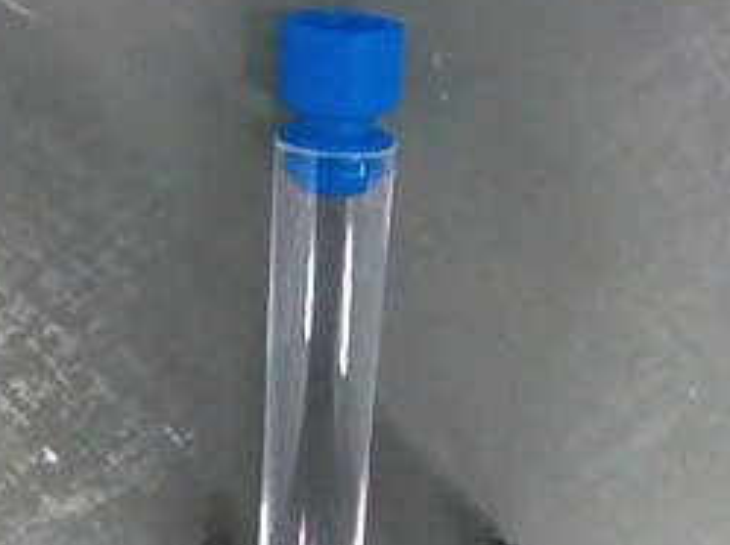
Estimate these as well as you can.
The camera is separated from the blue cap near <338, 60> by 114 mm.
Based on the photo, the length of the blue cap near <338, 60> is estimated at 19 mm.
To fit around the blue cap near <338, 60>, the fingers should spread 12 mm.
